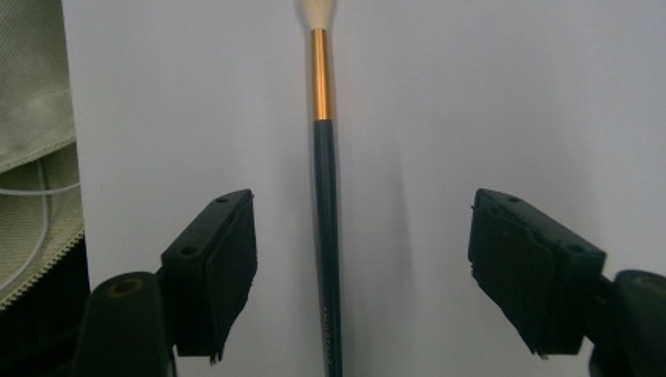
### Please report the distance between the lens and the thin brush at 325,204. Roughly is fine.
13 cm, roughly.

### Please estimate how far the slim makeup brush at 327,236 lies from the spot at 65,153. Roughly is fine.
Roughly 15 cm.

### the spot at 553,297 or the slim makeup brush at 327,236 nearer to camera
That's the spot at 553,297.

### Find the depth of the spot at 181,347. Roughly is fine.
I'd estimate 7 cm.

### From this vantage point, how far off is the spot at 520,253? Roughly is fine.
The camera is 7 cm from the spot at 520,253.

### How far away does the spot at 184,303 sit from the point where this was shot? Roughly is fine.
Around 6 cm.

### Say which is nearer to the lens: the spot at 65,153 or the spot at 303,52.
It looks like the spot at 303,52 is nearer.

